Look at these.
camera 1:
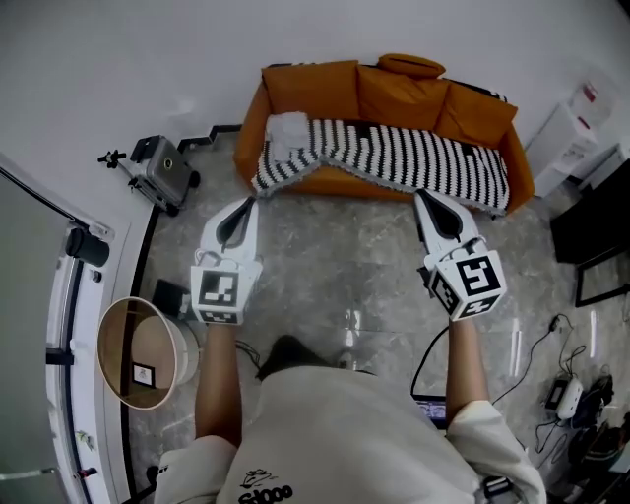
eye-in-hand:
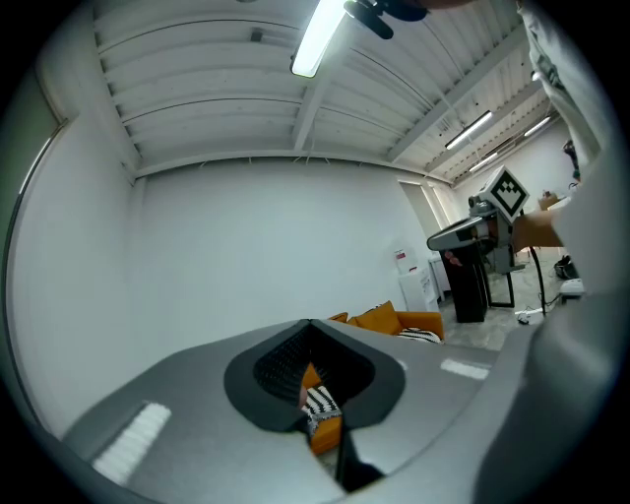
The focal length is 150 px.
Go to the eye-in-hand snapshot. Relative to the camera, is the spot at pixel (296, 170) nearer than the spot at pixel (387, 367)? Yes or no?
No

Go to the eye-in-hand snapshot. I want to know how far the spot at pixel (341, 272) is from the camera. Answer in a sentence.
The photo places the spot at pixel (341, 272) at a depth of 5.1 feet.

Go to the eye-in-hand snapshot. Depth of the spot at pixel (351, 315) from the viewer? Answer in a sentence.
Relative to the camera, the spot at pixel (351, 315) sits at a depth of 4.7 feet.

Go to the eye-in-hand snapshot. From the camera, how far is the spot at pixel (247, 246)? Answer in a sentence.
Along the camera's viewing axis, the spot at pixel (247, 246) is 4.2 feet out.

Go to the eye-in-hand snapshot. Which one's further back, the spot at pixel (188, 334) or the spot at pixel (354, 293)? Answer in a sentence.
Comparing the spot at pixel (188, 334) with the spot at pixel (354, 293), the object at greater depth is the spot at pixel (354, 293).

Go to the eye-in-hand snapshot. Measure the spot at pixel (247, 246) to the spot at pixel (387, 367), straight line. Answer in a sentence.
A string stretched from the spot at pixel (247, 246) to the spot at pixel (387, 367) would measure 4.5 feet.

